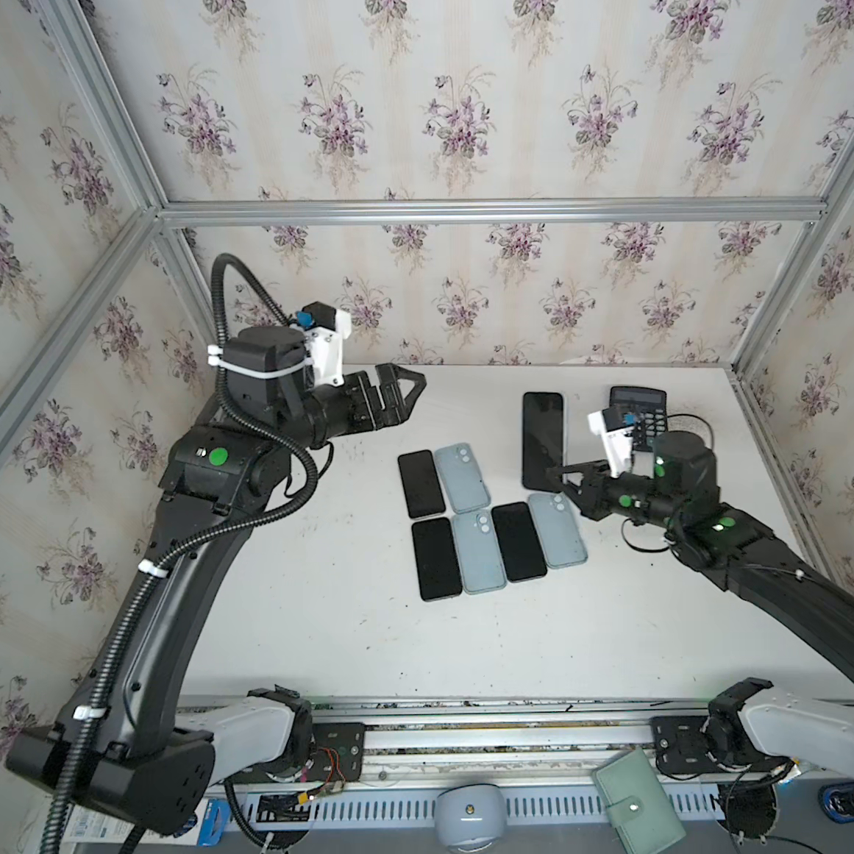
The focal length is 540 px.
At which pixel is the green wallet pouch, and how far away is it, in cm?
(634, 797), 70.0 cm
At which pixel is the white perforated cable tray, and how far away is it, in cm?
(533, 802), 70.9 cm
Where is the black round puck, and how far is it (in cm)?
(750, 808), 70.8 cm
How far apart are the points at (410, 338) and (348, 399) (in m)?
0.682
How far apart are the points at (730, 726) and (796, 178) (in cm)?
91.5
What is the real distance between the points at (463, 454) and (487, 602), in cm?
29.9
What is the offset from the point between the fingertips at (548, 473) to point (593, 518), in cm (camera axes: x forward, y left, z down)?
-9.1, -4.5, 4.8
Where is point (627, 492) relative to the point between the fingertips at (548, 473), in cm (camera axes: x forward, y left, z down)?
-9.4, -8.7, 1.5
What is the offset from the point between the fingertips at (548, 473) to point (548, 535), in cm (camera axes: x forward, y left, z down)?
17.5, -2.4, 12.7
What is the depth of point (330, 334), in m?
0.581
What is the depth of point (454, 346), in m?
1.243
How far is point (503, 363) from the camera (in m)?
1.271
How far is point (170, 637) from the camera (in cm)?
39.2
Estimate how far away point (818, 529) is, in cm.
103.9
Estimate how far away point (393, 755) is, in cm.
74.9
